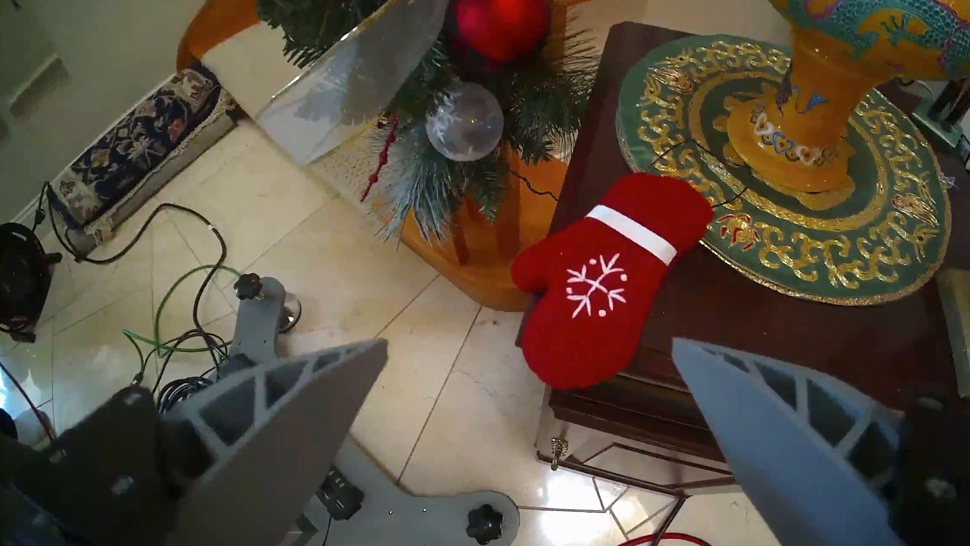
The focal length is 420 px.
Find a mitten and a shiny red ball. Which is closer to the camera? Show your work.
Mitten: pixel (600, 270), depth ≈ 20.8 cm
Shiny red ball: pixel (501, 7), depth ≈ 28.4 cm
Depths: 20.8 < 28.4
Answer: mitten
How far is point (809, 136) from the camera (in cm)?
24.8
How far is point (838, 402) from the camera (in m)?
0.066
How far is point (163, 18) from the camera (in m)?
1.130
